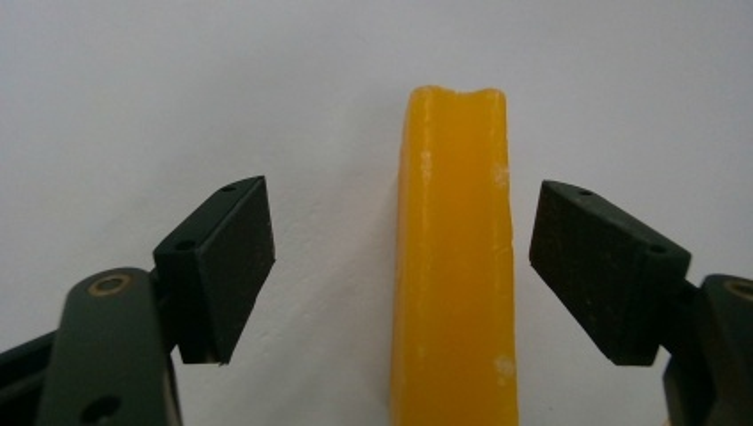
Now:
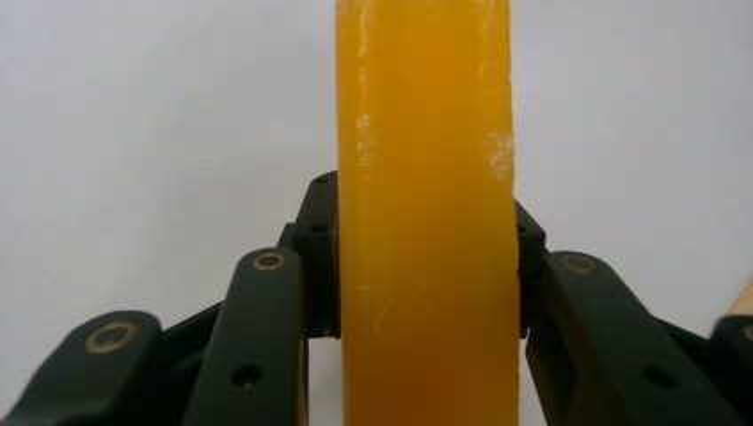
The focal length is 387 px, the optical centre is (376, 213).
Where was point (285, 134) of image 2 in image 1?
[334, 105]
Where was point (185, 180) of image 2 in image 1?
[238, 140]
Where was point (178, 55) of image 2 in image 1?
[242, 32]
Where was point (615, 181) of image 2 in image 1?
[642, 170]
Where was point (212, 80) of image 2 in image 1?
[270, 55]
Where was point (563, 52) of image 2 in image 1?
[594, 53]
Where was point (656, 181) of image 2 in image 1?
[681, 173]
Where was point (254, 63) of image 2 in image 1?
[310, 43]
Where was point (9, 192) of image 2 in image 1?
[77, 139]
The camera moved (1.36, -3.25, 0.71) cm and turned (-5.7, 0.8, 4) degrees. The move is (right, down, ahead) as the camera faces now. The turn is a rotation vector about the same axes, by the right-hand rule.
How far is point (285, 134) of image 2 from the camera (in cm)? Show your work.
Match in image 1: (334, 105)
Lens distortion: small
With the camera's turn undone = (334, 105) rotated by (5.7, -0.8, -4) degrees = (318, 66)
Shift in y = 66 − 134 = -68 px
Pixels from centre = 66 − 213 = -147 px
Depth = (focal length × move down − pixels from centre × move ahead) ÷ shift = (387 × (-3.25) − (-147) × 0.71) ÷ (-68) = (-1257.75 − (-104.37)) ÷ (-68) = -1153.38 ÷ (-68) = 17.0 cm
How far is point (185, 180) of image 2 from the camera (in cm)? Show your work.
Match in image 1: (238, 140)
Lens distortion: small
With the camera's turn undone = (238, 140) rotated by (5.7, -0.8, -4) degrees = (222, 109)
Shift in y = 109 − 180 = -71 px
Pixels from centre = 109 − 213 = -104 px
Depth = (focal length × move down − pixels from centre × move ahead) ÷ shift = (387 × (-3.25) − (-104) × 0.71) ÷ (-71) = (-1257.75 − (-73.84)) ÷ (-71) = -1183.91 ÷ (-71) = 16.7 cm
